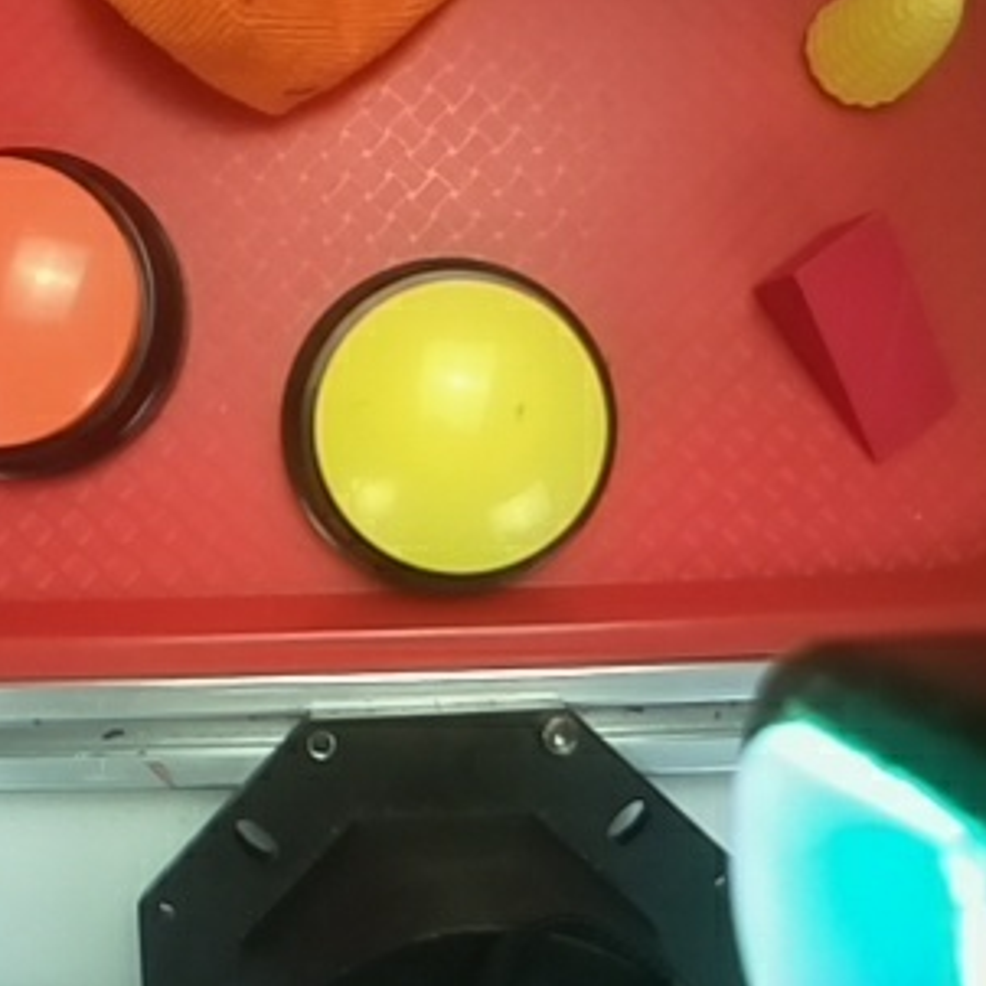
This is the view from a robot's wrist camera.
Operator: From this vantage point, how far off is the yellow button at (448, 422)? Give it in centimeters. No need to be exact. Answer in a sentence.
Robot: The yellow button at (448, 422) is at a depth of 25 centimeters.
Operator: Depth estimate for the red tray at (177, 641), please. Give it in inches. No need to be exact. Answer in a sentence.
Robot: Relative to the camera, the red tray at (177, 641) sits at a depth of 11 inches.
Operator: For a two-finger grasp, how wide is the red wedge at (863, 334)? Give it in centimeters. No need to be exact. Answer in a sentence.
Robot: In reality, the red wedge at (863, 334) is 3 centimeters wide.
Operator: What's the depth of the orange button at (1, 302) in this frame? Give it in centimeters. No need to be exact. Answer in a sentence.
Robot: Relative to the camera, the orange button at (1, 302) sits at a depth of 25 centimeters.
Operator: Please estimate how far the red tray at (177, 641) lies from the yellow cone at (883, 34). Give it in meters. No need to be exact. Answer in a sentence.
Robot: In the real scene, the red tray at (177, 641) and the yellow cone at (883, 34) are separated by 0.24 meters, point to point.
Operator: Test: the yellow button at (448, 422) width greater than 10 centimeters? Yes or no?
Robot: No
